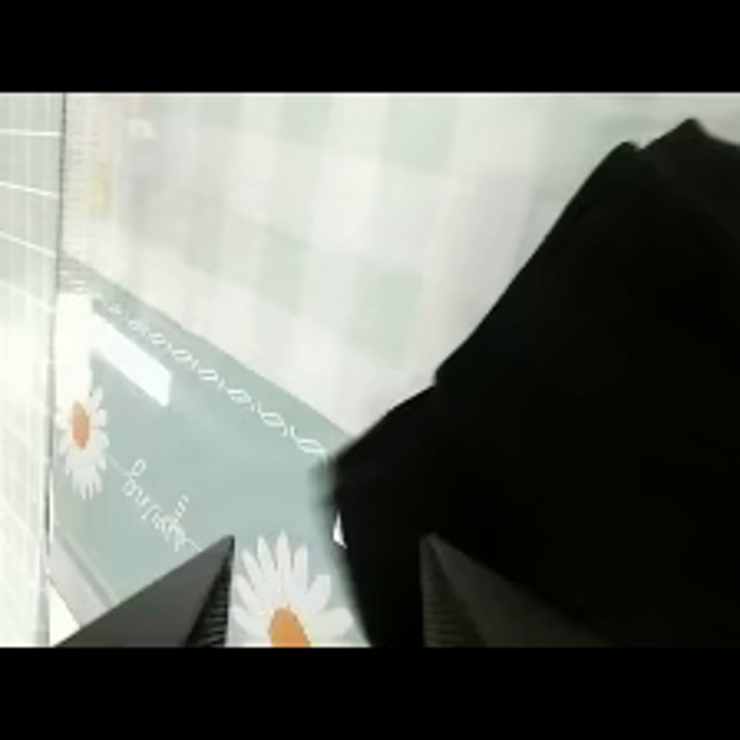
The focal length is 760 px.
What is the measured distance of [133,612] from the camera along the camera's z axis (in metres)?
0.143

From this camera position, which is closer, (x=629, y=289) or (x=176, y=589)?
(x=176, y=589)

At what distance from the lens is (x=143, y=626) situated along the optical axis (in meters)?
0.138

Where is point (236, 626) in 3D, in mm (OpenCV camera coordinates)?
(-49, 124, 438)

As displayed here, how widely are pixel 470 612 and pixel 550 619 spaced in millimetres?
16

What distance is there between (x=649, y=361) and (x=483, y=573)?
0.087 m

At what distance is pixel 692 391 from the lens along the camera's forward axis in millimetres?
208

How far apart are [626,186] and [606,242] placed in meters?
0.016

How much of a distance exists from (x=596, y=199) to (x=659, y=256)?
0.084 feet

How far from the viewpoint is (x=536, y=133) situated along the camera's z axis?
23.9cm

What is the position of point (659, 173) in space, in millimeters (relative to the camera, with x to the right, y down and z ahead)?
(91, -64, 206)

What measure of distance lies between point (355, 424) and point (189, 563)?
168 mm

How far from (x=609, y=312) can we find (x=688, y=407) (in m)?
0.034

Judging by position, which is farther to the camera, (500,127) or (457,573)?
(500,127)

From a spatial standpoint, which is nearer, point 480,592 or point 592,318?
point 480,592

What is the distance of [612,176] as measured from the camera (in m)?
0.213

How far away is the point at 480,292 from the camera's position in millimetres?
267

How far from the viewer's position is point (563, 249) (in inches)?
8.87

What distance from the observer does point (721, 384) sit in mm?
203

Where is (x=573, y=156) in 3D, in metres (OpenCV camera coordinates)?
(0.076, -0.077, 0.230)

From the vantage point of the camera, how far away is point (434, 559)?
17.9 centimetres
